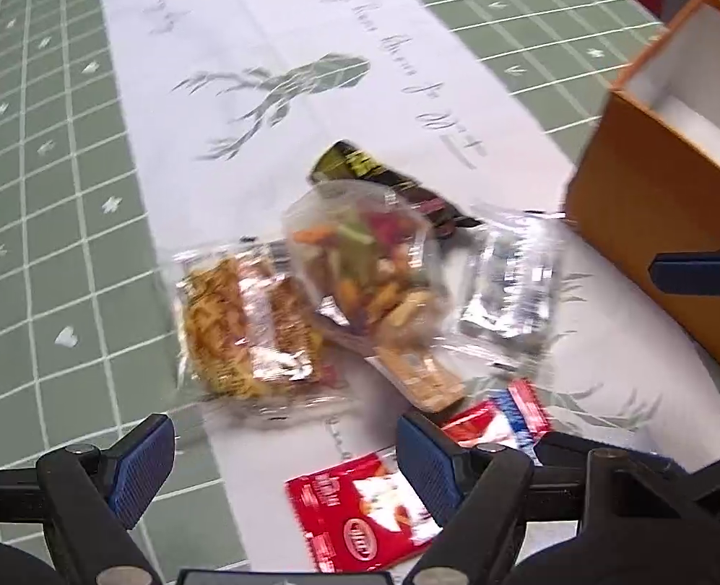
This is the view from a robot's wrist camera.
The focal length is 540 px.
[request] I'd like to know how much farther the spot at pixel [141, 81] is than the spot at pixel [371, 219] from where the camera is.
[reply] around 16.2 cm
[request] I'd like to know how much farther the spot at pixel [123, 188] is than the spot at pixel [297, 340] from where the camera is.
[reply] around 8.8 cm
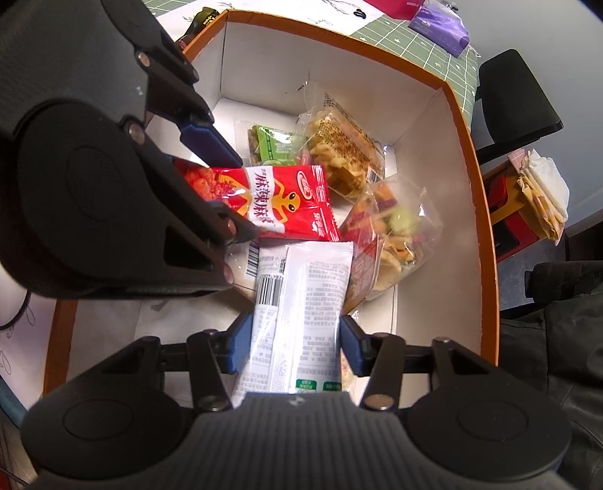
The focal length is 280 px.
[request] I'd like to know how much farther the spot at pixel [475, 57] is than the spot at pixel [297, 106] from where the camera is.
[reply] around 29.5 cm
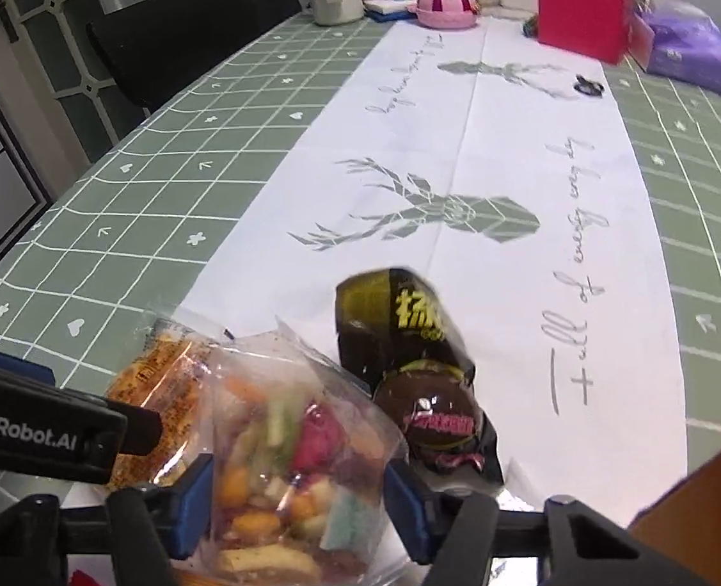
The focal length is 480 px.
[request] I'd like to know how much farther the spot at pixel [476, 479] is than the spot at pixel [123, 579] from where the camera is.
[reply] around 12.1 cm
